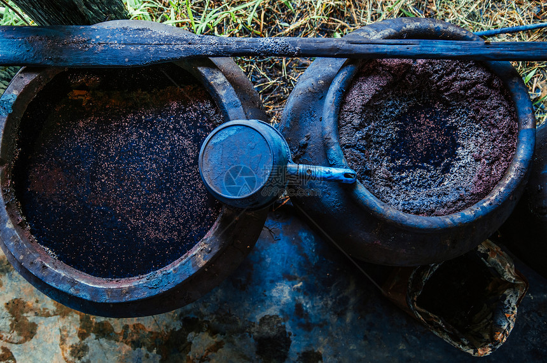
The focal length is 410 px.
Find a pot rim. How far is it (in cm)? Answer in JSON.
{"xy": [455, 217], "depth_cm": 75.7}
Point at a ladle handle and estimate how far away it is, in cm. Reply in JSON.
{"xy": [321, 173], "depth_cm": 71.2}
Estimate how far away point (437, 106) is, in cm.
90.2
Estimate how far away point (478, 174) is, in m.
0.86
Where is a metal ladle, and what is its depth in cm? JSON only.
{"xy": [255, 165], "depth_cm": 70.5}
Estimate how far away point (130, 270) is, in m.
0.88
